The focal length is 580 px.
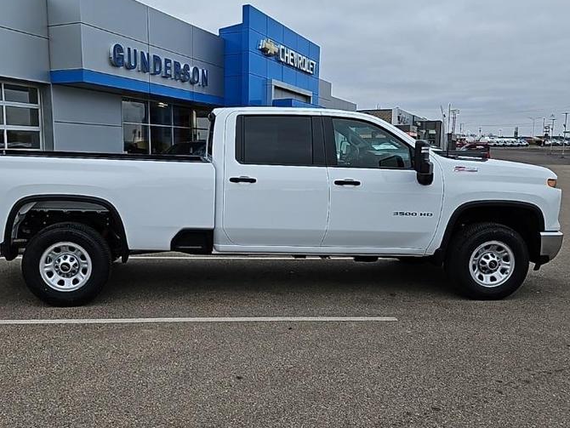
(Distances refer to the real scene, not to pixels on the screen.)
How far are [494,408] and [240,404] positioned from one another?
164cm

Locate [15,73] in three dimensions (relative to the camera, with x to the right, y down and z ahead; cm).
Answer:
(-710, -370, 1472)

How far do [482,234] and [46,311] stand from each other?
4.54 meters

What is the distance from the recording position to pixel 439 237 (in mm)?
6273

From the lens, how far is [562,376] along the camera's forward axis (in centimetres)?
441

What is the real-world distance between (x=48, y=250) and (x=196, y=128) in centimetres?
1987

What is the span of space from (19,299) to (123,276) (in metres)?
1.43

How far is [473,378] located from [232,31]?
21753 mm

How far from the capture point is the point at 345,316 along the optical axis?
570 cm

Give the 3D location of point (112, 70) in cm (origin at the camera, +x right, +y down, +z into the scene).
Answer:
(-522, -436, 1711)

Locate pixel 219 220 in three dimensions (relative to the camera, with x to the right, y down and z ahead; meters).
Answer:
(-0.68, 0.07, 5.90)

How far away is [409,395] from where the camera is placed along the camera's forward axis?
399 cm

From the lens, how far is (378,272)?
768 centimetres

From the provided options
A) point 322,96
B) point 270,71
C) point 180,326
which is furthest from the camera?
point 322,96

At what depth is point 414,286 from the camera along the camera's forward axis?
22.9 feet

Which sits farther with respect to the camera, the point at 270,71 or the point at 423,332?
the point at 270,71

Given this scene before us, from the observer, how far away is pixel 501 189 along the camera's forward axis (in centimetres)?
622

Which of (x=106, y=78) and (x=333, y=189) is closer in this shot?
(x=333, y=189)

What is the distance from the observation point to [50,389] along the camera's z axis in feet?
12.6

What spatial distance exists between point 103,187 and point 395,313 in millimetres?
3145

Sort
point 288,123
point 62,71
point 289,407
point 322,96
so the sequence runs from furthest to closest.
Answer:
1. point 322,96
2. point 62,71
3. point 288,123
4. point 289,407

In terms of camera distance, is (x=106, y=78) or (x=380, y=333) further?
(x=106, y=78)

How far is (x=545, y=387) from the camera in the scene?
4.20 m
